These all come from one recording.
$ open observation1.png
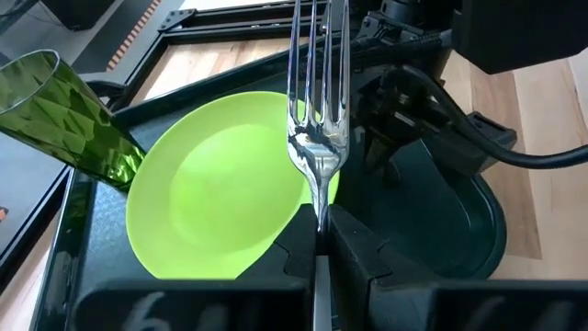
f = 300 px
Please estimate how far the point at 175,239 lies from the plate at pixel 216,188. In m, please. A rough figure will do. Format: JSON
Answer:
{"result_m": 0.07}
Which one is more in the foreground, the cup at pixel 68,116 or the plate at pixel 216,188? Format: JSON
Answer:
{"result": "cup"}
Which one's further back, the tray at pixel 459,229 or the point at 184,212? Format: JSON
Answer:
{"result": "point at 184,212"}
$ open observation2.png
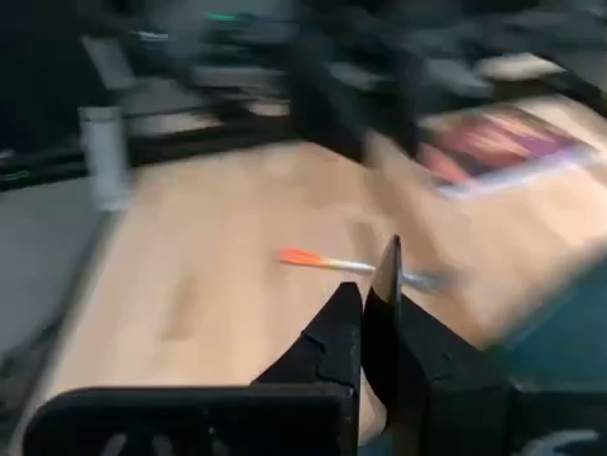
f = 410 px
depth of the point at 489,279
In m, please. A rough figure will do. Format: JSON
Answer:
{"result_m": 0.40}
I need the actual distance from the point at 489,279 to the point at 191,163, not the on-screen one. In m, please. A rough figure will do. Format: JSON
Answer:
{"result_m": 0.49}
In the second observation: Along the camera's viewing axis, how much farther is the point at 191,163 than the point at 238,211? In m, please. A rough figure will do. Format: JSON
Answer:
{"result_m": 0.12}
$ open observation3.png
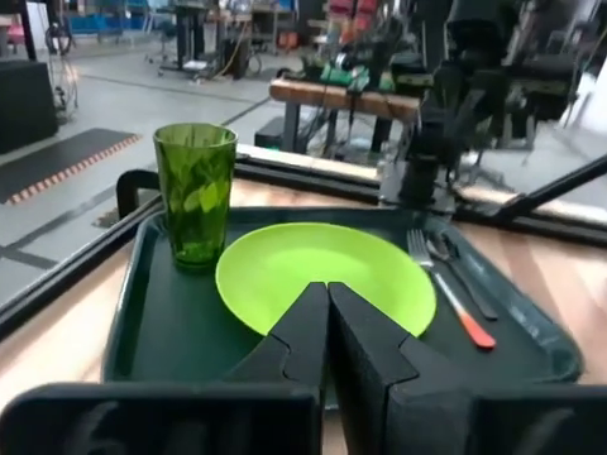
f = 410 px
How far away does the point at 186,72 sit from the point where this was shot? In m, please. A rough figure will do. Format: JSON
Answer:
{"result_m": 5.63}
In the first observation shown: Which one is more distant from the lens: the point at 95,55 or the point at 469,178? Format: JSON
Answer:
{"result": "point at 95,55"}
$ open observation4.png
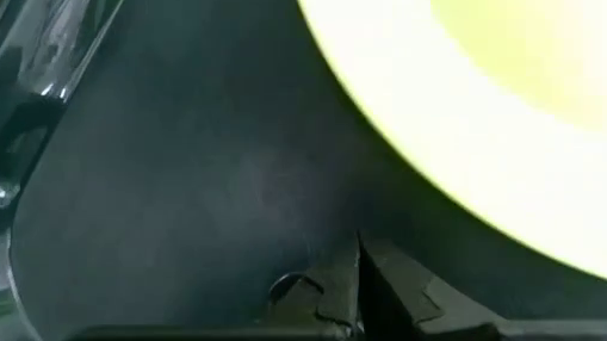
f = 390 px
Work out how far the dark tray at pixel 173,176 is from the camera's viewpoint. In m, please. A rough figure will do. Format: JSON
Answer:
{"result_m": 0.13}
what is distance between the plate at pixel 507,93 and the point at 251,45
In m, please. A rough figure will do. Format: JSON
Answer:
{"result_m": 0.08}
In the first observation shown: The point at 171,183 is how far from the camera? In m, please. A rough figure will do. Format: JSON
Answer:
{"result_m": 0.35}
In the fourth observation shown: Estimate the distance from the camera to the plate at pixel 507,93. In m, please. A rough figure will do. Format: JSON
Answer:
{"result_m": 0.11}
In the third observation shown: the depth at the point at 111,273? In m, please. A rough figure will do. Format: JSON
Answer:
{"result_m": 0.47}
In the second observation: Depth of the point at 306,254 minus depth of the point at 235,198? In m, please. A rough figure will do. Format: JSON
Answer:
{"result_m": -0.11}
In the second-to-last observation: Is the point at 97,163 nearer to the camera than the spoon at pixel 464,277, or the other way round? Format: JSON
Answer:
{"result": "spoon at pixel 464,277"}
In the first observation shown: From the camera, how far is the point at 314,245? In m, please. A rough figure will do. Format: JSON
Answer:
{"result_m": 0.07}
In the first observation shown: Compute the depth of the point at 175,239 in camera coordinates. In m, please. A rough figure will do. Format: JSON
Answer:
{"result_m": 0.31}
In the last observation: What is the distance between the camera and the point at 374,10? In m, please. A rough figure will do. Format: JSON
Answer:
{"result_m": 0.11}
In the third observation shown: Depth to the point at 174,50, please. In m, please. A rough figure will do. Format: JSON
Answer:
{"result_m": 5.73}
